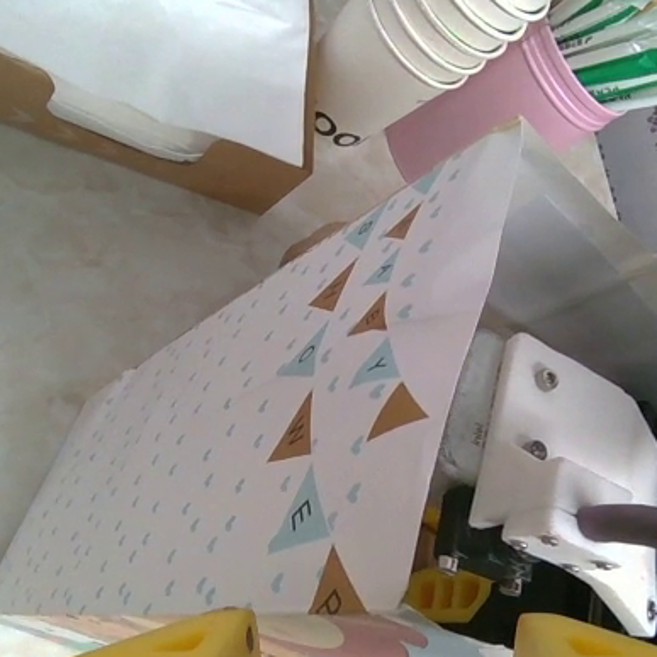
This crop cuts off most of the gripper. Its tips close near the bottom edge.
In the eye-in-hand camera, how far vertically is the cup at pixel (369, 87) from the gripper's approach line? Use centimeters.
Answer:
You need 6.5 cm up.
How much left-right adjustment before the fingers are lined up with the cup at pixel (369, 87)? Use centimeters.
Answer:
Probably 1.2 cm left.
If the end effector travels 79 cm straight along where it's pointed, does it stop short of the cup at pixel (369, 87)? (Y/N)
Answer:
N
